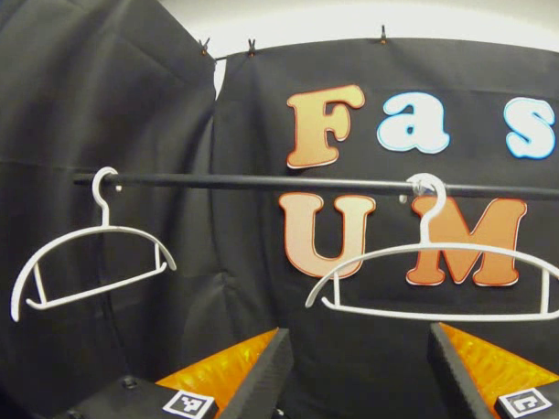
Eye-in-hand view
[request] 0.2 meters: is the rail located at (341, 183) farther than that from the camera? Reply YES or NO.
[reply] YES
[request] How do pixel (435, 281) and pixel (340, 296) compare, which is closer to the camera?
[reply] pixel (435, 281)
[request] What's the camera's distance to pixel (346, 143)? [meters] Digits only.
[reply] 0.936
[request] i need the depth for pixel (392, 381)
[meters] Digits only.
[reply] 0.850
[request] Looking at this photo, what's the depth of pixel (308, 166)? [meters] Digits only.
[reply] 0.975
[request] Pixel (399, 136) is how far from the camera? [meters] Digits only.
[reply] 0.849
